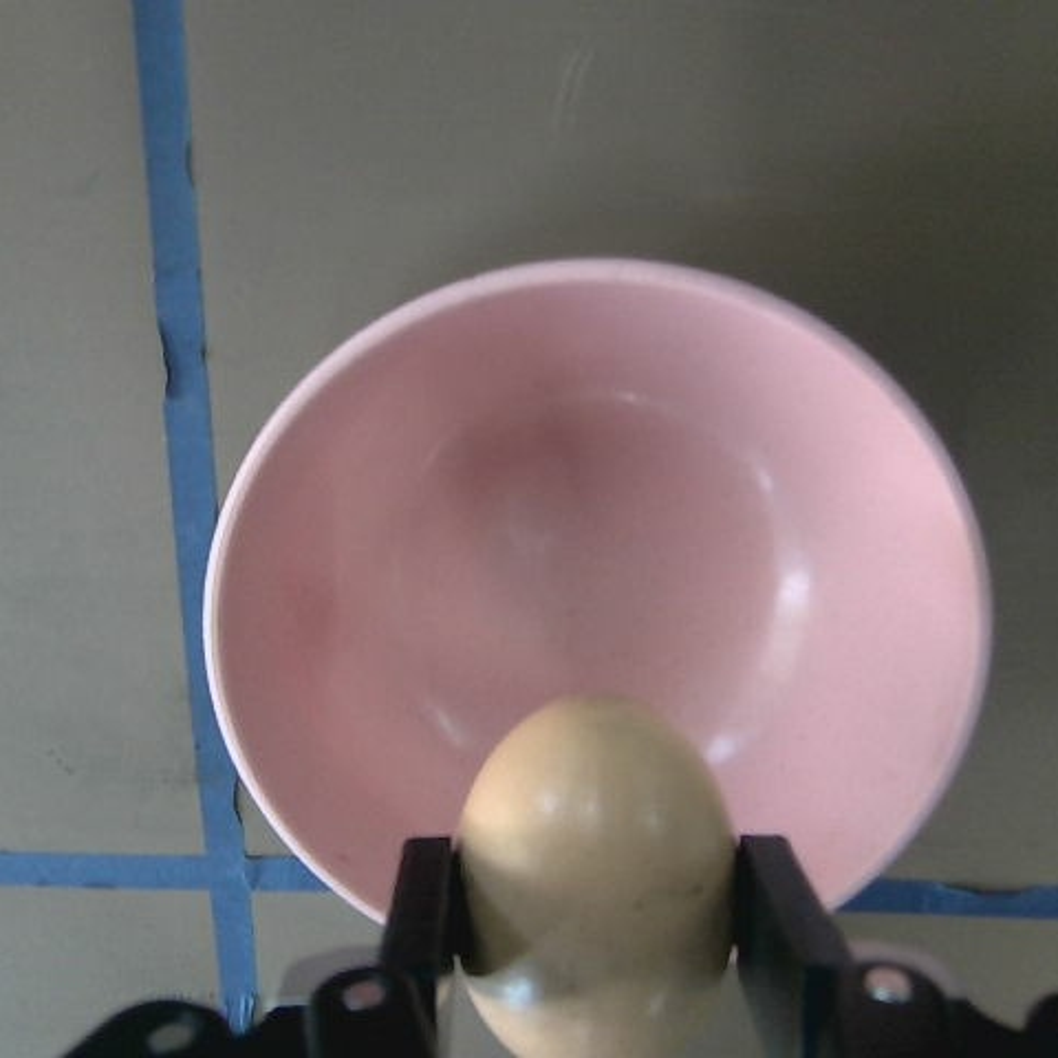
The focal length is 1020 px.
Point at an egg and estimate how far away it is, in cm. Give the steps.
Position in the image: (594, 838)
Edge pixels: (463, 877), (730, 877)
Size in the image = 730 - 463 = 267 px
True size ≈ 3.8 cm
Distance from the camera = focal length × true size / size in the image = 1020 × 3.8 / 267 = 14.5 cm
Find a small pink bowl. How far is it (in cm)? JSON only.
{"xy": [576, 474], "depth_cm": 21.5}
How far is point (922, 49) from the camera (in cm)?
19.7
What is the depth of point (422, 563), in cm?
21.8
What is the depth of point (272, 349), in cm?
21.8
